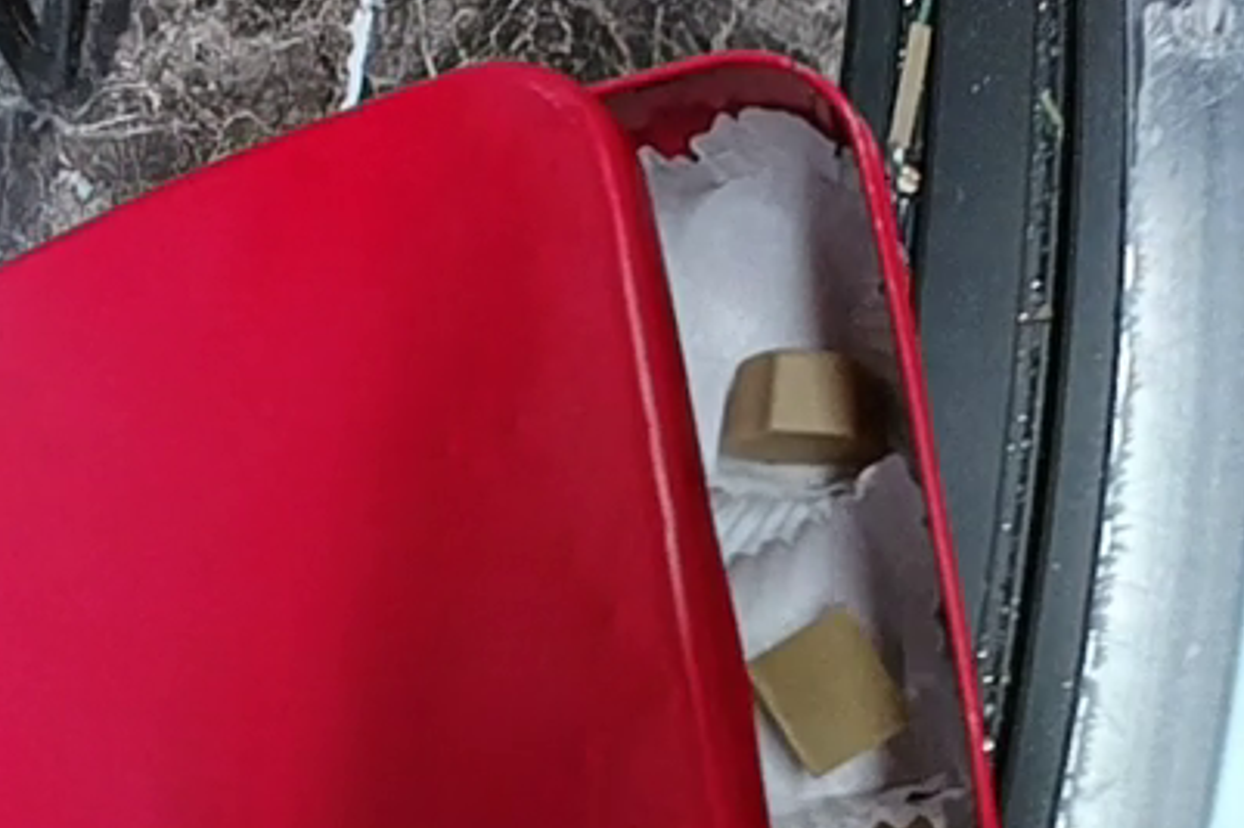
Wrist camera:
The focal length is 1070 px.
(1) From the camera's view, does putting your hand on the right side of the red lid seen at (x=283, y=593) and pushing move the red lid seen at (x=283, y=593) toward the tan chocolate seen at (x=826, y=693)?
a. no
b. yes
Solution: a
(2) Tap the red lid seen at (x=283, y=593) on its right side, camera view. Does the red lid seen at (x=283, y=593) end up closer or farther, relative to the tan chocolate seen at (x=826, y=693)?
a. closer
b. farther
Solution: b
